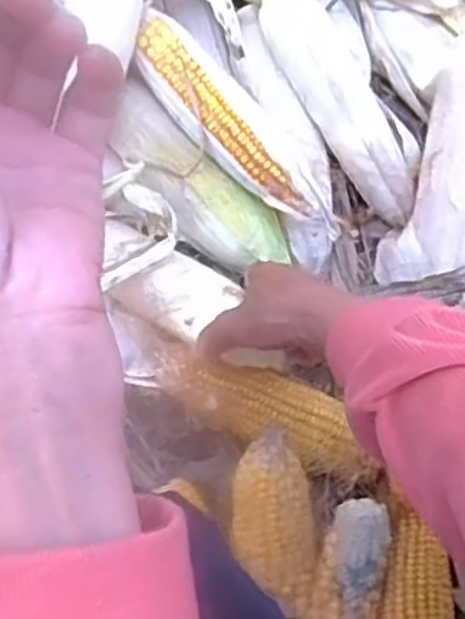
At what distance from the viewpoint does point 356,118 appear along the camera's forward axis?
2.116ft

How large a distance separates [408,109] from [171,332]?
0.298 meters

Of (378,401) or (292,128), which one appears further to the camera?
(292,128)

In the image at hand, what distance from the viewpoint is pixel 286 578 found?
59.3 centimetres

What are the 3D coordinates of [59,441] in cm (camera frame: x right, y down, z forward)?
(-4.8, 3.6, 22.4)

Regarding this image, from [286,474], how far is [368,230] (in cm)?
22.7

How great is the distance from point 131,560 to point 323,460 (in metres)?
0.398

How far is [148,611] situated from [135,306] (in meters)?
0.401

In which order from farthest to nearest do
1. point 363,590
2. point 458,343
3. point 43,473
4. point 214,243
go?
1. point 214,243
2. point 363,590
3. point 458,343
4. point 43,473

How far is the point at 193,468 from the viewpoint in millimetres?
656

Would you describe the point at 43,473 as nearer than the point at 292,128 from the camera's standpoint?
Yes

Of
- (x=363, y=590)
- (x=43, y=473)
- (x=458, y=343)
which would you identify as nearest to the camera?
(x=43, y=473)

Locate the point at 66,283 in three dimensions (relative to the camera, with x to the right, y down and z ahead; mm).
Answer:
(-47, -7, 225)

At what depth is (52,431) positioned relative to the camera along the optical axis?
22.3cm

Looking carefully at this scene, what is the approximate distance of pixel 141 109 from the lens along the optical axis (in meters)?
0.646

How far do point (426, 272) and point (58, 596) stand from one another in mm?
486

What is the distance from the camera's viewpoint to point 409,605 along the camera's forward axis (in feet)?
1.936

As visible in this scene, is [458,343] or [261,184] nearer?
[458,343]

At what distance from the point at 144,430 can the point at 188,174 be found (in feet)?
0.692

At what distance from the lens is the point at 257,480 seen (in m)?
0.594

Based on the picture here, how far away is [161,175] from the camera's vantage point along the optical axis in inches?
25.09

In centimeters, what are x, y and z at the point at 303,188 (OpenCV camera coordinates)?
(5.6, -9.5, 62.4)

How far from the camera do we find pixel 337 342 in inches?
17.96
